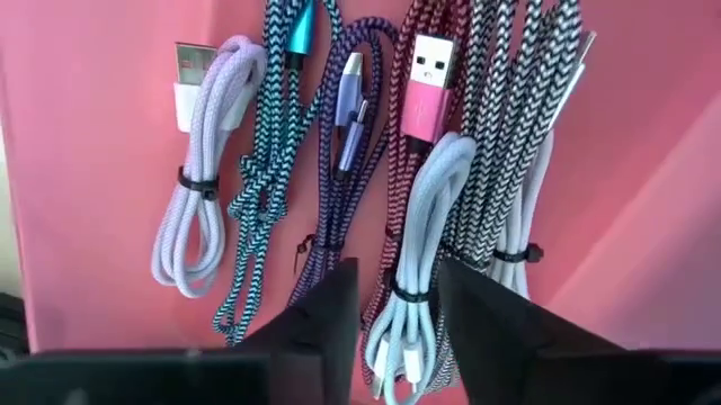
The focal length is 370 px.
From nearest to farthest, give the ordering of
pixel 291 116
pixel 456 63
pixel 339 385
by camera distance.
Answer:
pixel 339 385, pixel 456 63, pixel 291 116

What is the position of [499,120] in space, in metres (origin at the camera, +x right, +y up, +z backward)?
(0.040, 0.025, -0.107)

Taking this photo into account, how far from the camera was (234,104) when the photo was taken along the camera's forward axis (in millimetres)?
121

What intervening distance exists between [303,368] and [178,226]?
0.344 ft

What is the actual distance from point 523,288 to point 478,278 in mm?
64

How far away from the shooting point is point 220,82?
113 millimetres

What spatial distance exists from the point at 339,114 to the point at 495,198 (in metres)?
0.058

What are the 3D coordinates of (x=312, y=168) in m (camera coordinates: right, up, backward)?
(-0.020, 0.015, -0.143)

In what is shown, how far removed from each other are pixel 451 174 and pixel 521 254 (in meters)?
0.053

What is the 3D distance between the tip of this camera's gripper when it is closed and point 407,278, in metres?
0.013

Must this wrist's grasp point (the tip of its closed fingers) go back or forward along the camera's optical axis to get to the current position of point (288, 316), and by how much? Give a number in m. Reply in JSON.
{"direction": "back", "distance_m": 0.040}

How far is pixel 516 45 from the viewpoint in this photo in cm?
10.4

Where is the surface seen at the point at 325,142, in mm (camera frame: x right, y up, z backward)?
(-14, 23, -130)

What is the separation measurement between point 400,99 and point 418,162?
21 millimetres

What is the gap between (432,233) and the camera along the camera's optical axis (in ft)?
0.375

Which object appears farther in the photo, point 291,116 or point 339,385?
point 291,116

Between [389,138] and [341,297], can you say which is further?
[389,138]

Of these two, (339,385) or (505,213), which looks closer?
(339,385)

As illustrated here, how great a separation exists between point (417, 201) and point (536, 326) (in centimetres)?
5.2

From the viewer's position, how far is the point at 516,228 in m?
0.131

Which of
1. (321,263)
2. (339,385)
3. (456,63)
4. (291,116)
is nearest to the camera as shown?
(339,385)

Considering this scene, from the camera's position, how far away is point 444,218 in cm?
11.3

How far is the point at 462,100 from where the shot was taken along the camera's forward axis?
0.110m

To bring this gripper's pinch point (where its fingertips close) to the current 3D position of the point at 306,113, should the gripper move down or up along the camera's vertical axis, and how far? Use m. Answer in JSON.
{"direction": "up", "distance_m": 0.052}

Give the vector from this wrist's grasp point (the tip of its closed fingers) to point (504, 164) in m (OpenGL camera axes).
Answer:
(0.033, 0.032, -0.002)

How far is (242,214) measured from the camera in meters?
0.145

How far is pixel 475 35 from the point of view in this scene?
0.100m
